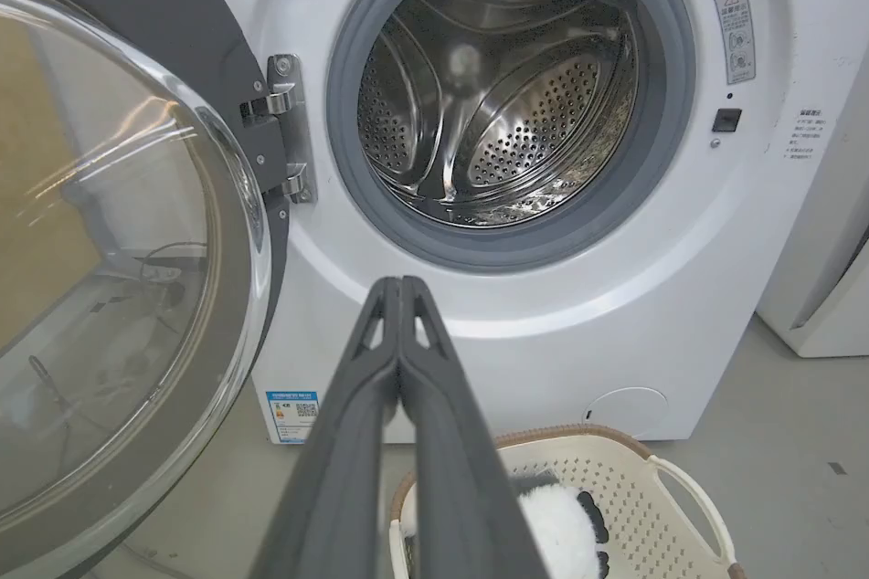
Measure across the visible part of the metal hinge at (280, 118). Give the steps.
Physical size ≈ 12.8 cm
Opposite edges: (272, 56), (292, 201)
Size in the image = √((292 − 272)² + (201 − 56)²) = 146 px
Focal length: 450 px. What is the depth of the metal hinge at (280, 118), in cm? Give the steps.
Depth = focal length × physical size ÷ size in the image = 450 × 12.8 ÷ 146 = 39.5 cm
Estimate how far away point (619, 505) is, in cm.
51.7
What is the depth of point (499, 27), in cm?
67.8
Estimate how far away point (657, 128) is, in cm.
41.5
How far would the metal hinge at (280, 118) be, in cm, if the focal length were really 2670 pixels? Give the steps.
Depth = focal length × physical size ÷ size in the image = 2670 × 12.8 ÷ 146 = 234.1 cm
